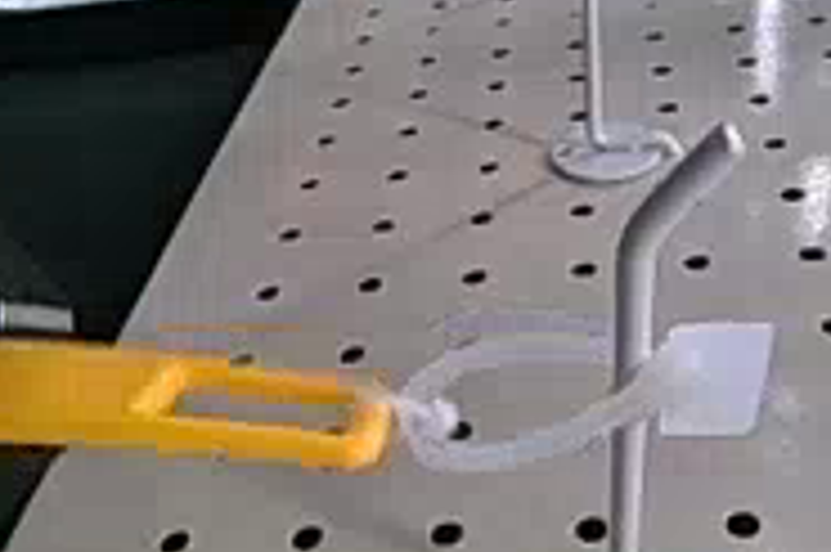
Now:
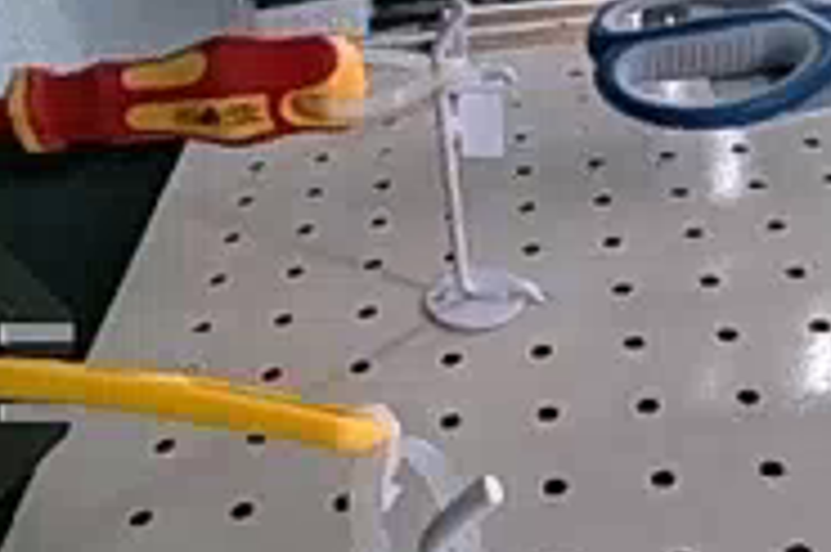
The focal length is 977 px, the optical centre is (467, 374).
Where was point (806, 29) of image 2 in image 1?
out of view
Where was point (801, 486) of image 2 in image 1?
out of view
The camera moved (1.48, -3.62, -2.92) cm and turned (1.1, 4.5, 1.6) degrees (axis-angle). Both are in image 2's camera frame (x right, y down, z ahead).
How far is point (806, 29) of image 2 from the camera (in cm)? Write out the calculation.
Same point in image 1: out of view, so can't triangulate
Depth ≈ 25.0 cm
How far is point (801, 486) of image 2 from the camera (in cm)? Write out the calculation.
Same point in image 1: out of view, so can't triangulate
Depth ≈ 25.0 cm
